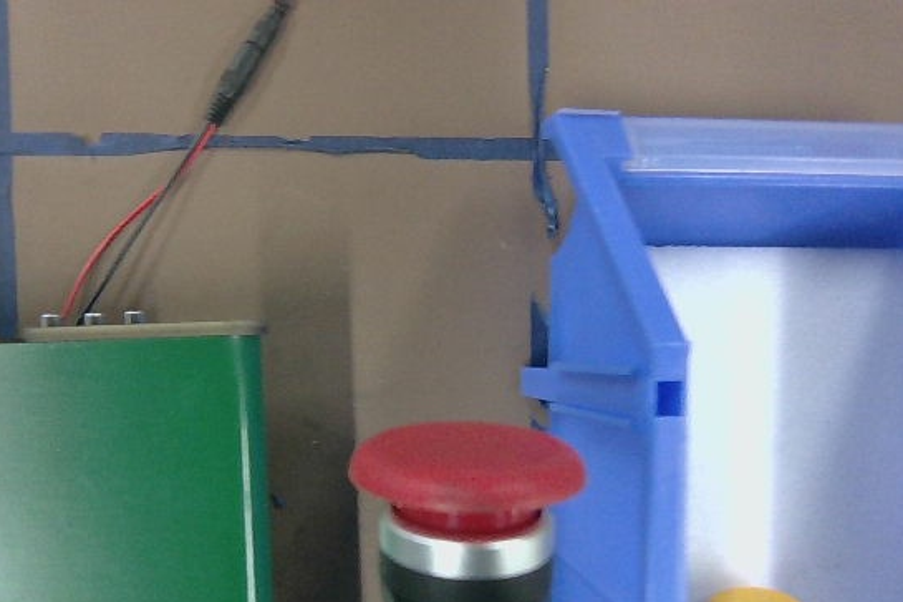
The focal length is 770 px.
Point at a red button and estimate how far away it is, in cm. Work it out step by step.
Location: (464, 481)
Edges: (353, 481), (584, 481)
Apparent size = 584 - 353 = 231 px
True size ~ 3.9 cm
Distance = focal length * true size / apparent size = 770 * 3.9 / 231 = 13.0 cm
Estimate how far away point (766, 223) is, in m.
0.32
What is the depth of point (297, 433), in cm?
35.0
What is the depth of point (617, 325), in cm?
25.2
